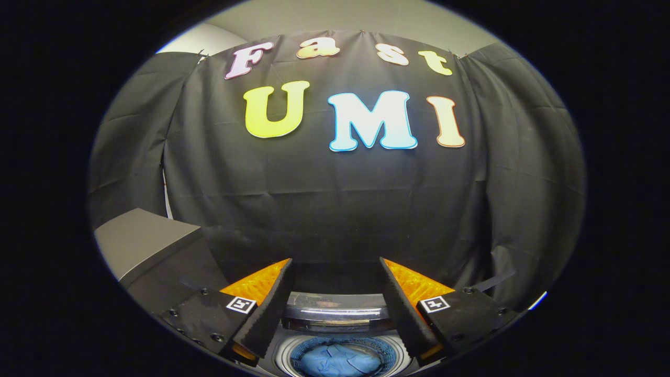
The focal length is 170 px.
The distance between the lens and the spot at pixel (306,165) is 27 inches.
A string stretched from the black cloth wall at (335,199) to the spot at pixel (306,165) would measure 8 inches.
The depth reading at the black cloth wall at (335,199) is 27 inches.
